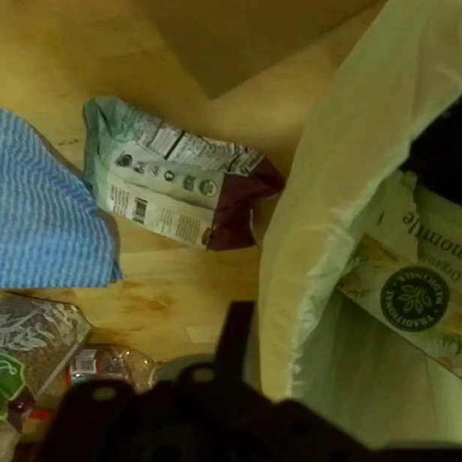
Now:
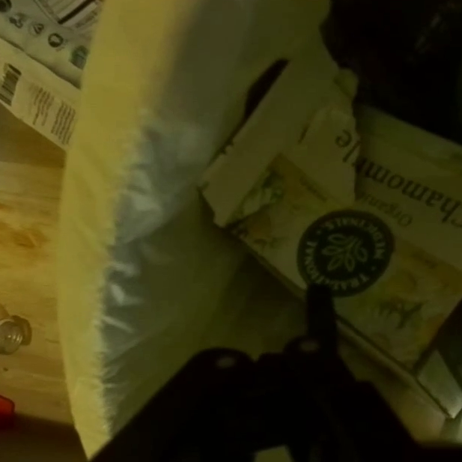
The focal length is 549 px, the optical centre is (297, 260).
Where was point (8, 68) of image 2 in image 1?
[138, 200]
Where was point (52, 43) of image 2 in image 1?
[167, 178]
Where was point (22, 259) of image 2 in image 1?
[157, 319]
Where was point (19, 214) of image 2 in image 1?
[149, 287]
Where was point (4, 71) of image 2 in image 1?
[135, 202]
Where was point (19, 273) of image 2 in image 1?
[157, 330]
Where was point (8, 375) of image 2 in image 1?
hidden
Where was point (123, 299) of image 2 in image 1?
[298, 370]
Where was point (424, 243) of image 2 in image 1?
out of view
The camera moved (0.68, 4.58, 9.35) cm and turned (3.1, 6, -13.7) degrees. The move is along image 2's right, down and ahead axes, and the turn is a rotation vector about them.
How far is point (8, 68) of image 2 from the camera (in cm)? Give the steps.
Same point in image 1: (138, 200)
Lens distortion: small
Corrected for the turn = (138, 200) rotated by (-3.1, -6, 13.7) degrees = (91, 184)
Parallax in y = 184 - 68 = 116 px
Pixels from centre = 184 - 260 = -76 px
Depth = (focal length * move down - pixels from centre * move ahead) / parallax = (549 * 4.58 - (-76) * 9.35) / 116 = (2514.42 - (-710.6)) / 116 = 3225.02 / 116 = 27.8 cm
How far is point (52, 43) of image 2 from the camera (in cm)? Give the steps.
Same point in image 1: (167, 178)
Lens distortion: small
Corrected for the turn = (167, 178) rotated by (-3.1, -6, 13.7) degrees = (127, 170)
Parallax in y = 170 - 43 = 127 px
Pixels from centre = 170 - 260 = -90 px
Depth = (focal length * move down - pixels from centre * move ahead) / parallax = (549 * 4.58 - (-90) * 9.35) / 127 = (2514.42 - (-841.5)) / 127 = 3355.92 / 127 = 26.4 cm
